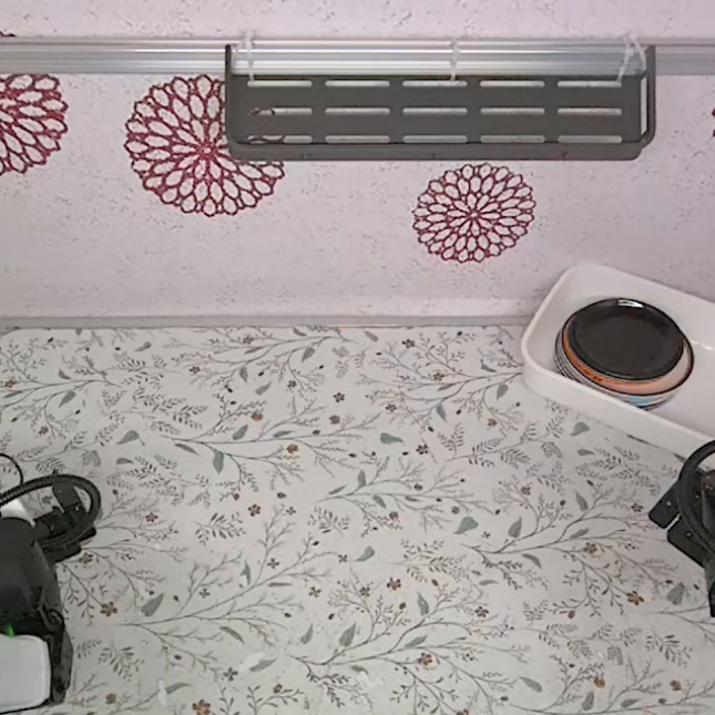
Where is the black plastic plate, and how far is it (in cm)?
(624, 337), 113.9 cm
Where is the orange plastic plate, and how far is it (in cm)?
(684, 365), 111.9 cm
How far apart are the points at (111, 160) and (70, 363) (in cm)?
30.1
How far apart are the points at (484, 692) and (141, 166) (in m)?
0.774
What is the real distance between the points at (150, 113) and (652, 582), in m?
0.835
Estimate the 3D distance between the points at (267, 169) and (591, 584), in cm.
66.8
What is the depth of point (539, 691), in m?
0.892
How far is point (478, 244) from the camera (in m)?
1.204
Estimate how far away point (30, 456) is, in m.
1.094
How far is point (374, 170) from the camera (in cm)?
110.2
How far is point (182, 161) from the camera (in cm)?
108.3
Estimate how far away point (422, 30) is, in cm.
95.2
